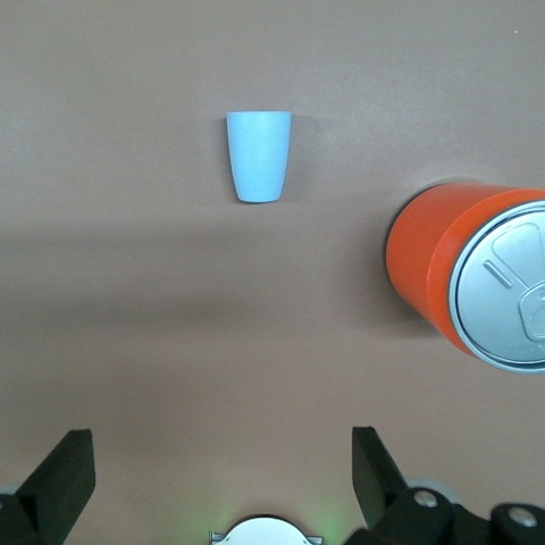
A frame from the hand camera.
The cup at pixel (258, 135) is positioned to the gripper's right.
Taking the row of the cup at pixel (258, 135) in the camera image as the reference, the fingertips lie below it.
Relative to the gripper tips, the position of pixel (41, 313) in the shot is higher.
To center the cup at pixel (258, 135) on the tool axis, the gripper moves 0.02 m right and 0.18 m up.
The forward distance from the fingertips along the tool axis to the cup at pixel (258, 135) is 0.36 m.
